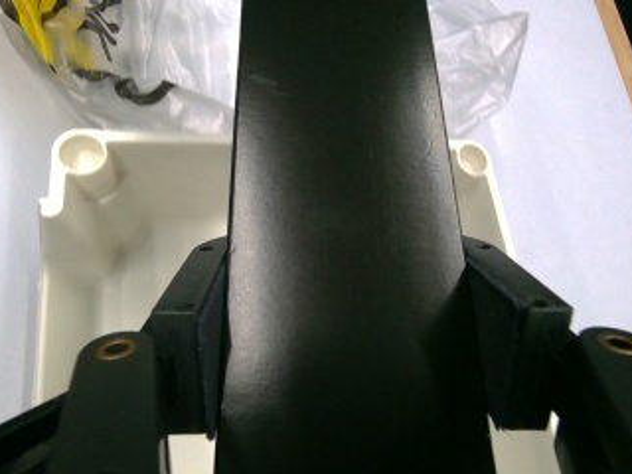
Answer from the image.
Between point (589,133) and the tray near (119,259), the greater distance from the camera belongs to point (589,133).
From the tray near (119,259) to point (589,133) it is 36.9 centimeters.
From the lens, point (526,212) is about 31.4 centimeters away.
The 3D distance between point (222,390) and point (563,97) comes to 39.0 centimeters.
